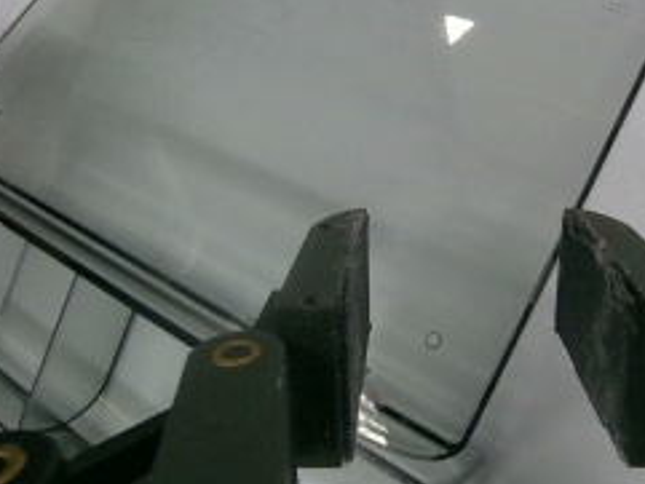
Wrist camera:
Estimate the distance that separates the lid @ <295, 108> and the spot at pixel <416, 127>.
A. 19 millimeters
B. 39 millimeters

B.

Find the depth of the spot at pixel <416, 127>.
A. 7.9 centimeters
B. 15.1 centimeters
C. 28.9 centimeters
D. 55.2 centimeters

B.

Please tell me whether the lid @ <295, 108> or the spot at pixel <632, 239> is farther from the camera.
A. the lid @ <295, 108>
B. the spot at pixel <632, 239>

A.

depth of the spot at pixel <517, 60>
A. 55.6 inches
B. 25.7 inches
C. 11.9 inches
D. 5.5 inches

D.

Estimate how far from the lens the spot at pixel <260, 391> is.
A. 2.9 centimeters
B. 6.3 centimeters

B.

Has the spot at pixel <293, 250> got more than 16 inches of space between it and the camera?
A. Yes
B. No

B.

